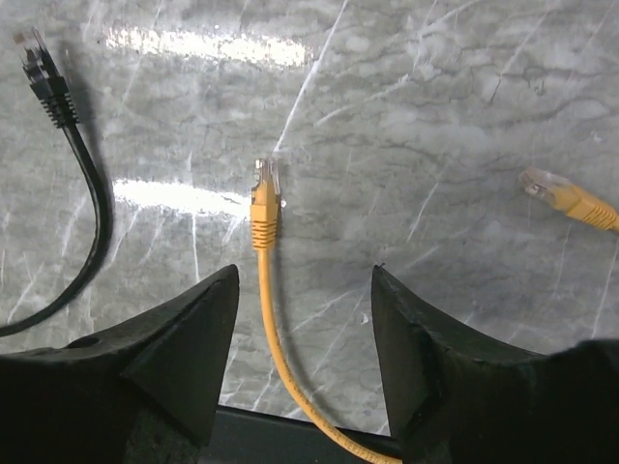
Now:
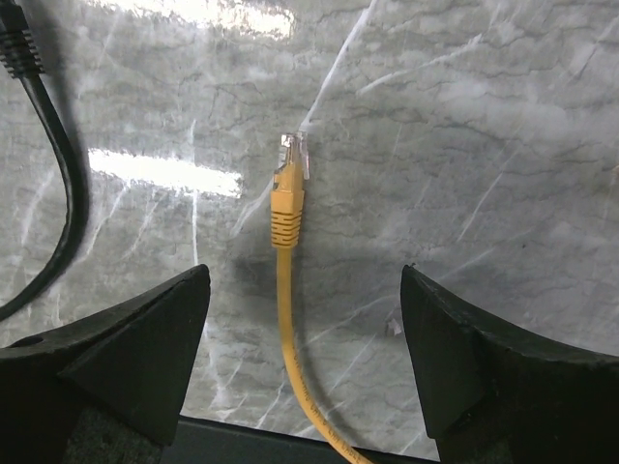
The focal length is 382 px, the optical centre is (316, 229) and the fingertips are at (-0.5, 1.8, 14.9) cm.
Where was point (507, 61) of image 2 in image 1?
[430, 93]
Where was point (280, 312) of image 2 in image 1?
[263, 307]
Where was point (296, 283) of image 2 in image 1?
[276, 281]
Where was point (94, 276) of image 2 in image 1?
[117, 280]
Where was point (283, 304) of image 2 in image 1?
[266, 299]
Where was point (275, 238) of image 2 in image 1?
[254, 242]
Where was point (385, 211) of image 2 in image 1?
[345, 218]
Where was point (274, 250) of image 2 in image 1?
[256, 253]
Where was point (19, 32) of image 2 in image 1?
[62, 95]
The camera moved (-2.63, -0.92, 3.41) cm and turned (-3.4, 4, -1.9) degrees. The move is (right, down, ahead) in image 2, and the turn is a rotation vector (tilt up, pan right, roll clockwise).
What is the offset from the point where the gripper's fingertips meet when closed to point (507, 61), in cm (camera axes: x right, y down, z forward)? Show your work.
In image 1: (430, 93)
Lens distortion: small
Corrected for the turn = (430, 93) rotated by (3.4, -4, 1.9) degrees = (409, 73)
Parallax in x = 409 − 507 = -98 px
Pixels from centre = 409 − 316 = 93 px
Depth = (focal length × move right − pixels from centre × move ahead) / parallax = (382 × (-2.63) − 93 × 3.41) / (-98) = (-1004.66 − 317.13) / (-98) = -1321.79 / (-98) = 13.5 cm
Right of the camera = (x − centre x) × depth / focal length = (507 − 316) × 13.5 / 382 = 6.8 cm
Down from the camera = (y − centre y) × depth / focal length = (61 − 229) × 13.5 / 382 = -5.9 cm
From the fingertips = (right, down, depth) − fingertips = (6.8, -5.9, 13.5) − (-0.5, 1.8, 14.9) = (7.3, -7.7, -1.4) cm
Is that point where the fingertips would close? no
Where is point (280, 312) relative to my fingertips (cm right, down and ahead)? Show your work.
In image 1: (263, 307)
Lens distortion: small
Corrected for the turn = (263, 307) rotated by (3.4, -4, 1.9) degrees = (234, 282)
Parallax in x = 234 − 280 = -46 px
Pixels from centre = 234 − 316 = -82 px
Depth = (focal length × move right − pixels from centre × move ahead) / parallax = (382 × (-2.63) − (-82) × 3.41) / (-46) = (-1004.66 − (-279.62)) / (-46) = -725.04 / (-46) = 15.8 cm
Right of the camera = (x − centre x) × depth / focal length = (280 − 316) × 15.8 / 382 = -1.5 cm
Down from the camera = (y − centre y) × depth / focal length = (312 − 229) × 15.8 / 382 = 3.4 cm
From the fingertips = (right, down, depth) − fingertips = (-1.5, 3.4, 15.8) − (-0.5, 1.8, 14.9) = (-1.0, 1.6, 0.9) cm
Is that point where the fingertips would close? maybe
